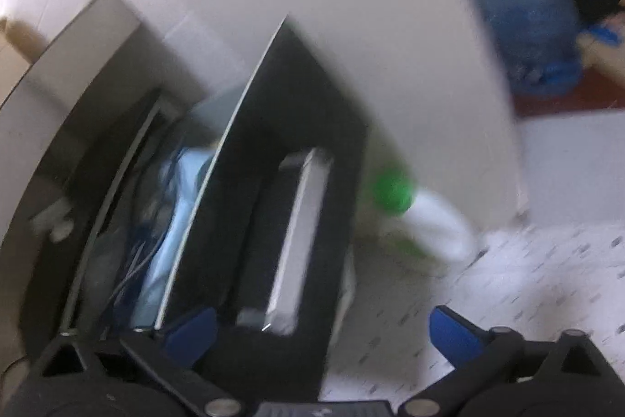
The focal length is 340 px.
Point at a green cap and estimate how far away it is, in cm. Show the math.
Pixel: (393, 189)
Edge pixels: (376, 175), (409, 208)
Apparent span = √((409 - 376)² + (208 - 175)²) = 47 px
Real span ≈ 7.3 cm
Distance from the camera = focal length × real span / apparent span = 340 × 7.3 / 47 = 52.8 cm
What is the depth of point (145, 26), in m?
0.344
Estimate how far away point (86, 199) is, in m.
0.390
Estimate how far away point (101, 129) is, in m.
0.573
